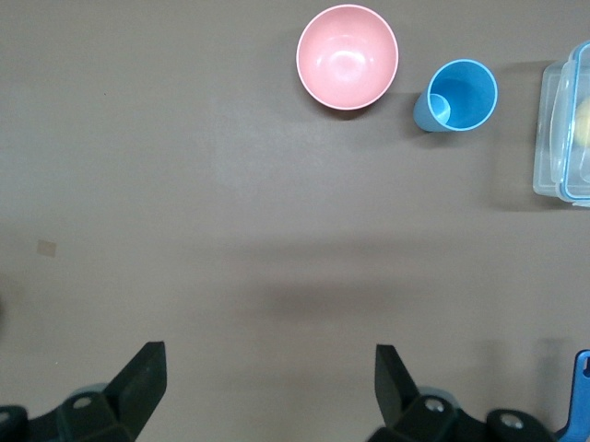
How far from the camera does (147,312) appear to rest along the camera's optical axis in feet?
1.886

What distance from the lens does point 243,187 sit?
1.796ft

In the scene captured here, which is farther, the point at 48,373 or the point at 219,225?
the point at 48,373

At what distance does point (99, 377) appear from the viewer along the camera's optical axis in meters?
0.591

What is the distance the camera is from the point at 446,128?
43.3 centimetres

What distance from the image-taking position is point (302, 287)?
0.563 metres

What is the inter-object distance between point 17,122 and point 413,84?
0.605 metres

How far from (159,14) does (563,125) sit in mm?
589

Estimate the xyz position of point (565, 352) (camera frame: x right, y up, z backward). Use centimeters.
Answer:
(42.8, -20.7, -56.4)

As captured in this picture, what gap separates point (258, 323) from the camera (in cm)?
57.2

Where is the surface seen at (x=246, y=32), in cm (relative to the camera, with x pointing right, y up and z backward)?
(-7.5, 28.0, -52.2)

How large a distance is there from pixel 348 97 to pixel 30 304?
0.603 m

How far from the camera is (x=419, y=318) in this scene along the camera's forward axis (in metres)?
0.564

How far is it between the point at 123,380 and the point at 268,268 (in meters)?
0.443

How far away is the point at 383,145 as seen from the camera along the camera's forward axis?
21.07 inches

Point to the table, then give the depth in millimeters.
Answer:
(270, 395), 585 millimeters
